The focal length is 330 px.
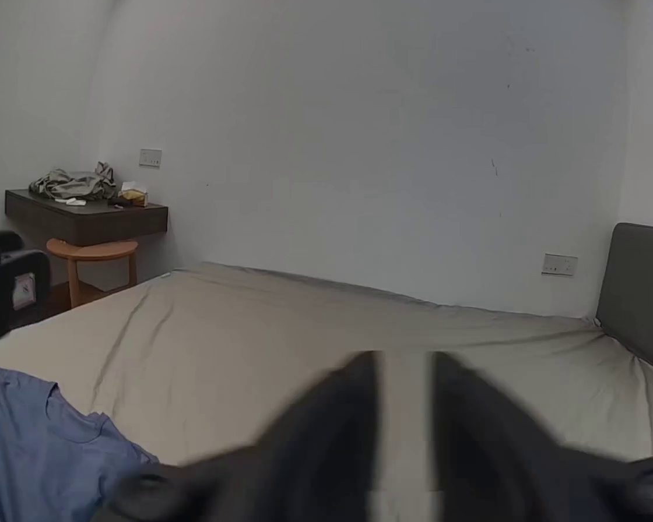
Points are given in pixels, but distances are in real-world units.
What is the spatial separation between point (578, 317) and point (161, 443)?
5.593 feet

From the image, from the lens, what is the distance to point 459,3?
1.150 metres

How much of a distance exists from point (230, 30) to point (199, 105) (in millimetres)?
436

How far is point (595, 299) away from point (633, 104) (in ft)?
3.305

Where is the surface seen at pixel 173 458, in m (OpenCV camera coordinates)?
(-0.289, 0.353, 0.502)

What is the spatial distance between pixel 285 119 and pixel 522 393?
4.794ft

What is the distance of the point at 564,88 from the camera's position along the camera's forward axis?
1.099 metres

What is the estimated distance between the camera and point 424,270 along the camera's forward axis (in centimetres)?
144.7

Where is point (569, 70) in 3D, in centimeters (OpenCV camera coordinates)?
(110.4, -88.5, 106.9)

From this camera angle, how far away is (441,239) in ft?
4.593

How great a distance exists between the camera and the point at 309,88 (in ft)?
4.669

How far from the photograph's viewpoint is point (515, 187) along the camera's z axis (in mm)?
1265

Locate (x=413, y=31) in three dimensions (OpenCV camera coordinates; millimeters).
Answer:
(356, -1058, 1242)

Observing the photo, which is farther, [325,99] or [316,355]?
[325,99]

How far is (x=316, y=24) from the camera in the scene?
53.23 inches

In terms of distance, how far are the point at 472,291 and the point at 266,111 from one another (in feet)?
4.263

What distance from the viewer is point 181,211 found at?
5.656ft

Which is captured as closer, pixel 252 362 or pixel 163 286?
pixel 252 362

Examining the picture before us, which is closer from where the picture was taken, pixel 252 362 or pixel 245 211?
pixel 252 362

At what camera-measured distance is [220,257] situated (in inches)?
67.23

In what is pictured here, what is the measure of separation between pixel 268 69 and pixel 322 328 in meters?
1.237
